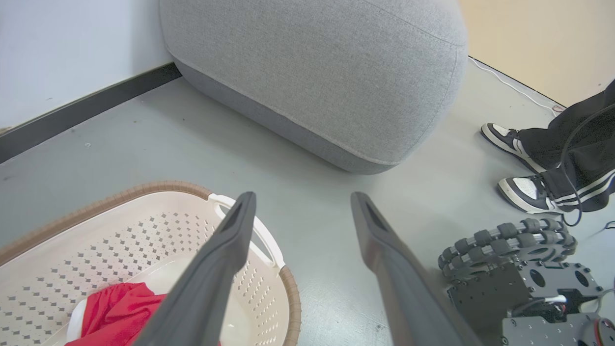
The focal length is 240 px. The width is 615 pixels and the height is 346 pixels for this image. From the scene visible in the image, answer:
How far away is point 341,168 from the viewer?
0.53m

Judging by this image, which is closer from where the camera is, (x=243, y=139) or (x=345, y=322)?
(x=345, y=322)

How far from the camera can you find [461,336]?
5.0 centimetres

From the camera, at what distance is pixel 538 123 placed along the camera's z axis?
3.908ft

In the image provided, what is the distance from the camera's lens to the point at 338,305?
0.38 metres

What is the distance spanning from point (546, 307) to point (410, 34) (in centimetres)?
40.6

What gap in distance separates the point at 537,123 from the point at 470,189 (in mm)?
963

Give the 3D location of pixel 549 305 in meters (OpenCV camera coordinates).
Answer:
(0.320, 0.175, 0.301)

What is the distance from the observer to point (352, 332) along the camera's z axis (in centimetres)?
35.9

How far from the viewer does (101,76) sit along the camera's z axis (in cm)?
45.5

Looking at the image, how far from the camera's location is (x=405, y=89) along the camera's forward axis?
34.5cm

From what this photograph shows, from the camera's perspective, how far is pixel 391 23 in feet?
1.04

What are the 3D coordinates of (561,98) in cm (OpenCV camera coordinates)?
(174.1, -50.8, 153.9)

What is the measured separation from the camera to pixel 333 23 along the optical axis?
333 millimetres

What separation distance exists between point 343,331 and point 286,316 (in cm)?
19.2

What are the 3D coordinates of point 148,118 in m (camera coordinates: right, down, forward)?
(-0.350, -0.121, 0.519)

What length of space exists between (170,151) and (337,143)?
0.33m

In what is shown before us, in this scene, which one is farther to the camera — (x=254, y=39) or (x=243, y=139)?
(x=243, y=139)

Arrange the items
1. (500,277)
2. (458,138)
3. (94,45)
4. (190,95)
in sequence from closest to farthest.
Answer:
(500,277) < (94,45) < (190,95) < (458,138)

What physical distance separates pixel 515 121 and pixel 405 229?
1.06 meters

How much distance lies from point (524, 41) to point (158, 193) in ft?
6.88

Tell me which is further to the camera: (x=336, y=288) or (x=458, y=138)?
(x=458, y=138)

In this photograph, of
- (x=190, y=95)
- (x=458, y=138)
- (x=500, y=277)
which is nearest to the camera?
(x=500, y=277)
